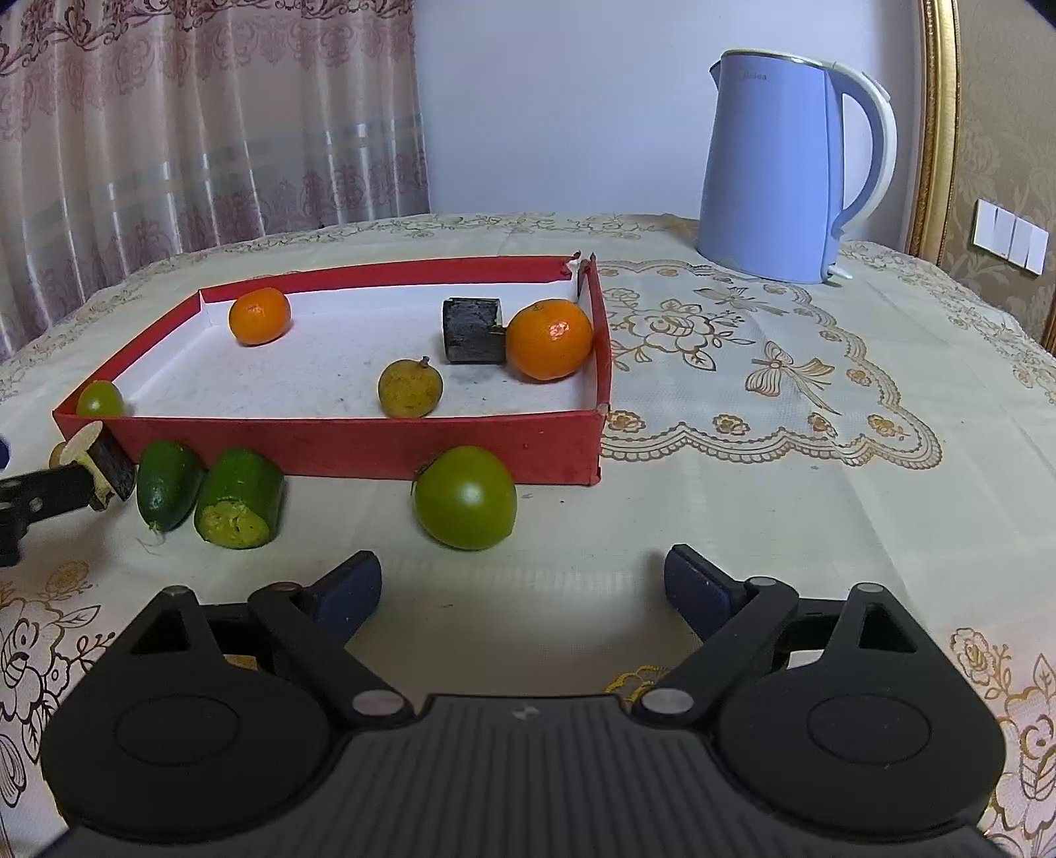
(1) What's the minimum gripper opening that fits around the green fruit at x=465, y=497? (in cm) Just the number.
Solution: 3.6
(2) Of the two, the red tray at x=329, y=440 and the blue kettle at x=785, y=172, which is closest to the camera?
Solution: red tray
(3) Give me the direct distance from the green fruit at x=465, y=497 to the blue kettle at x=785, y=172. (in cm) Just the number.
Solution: 42.8
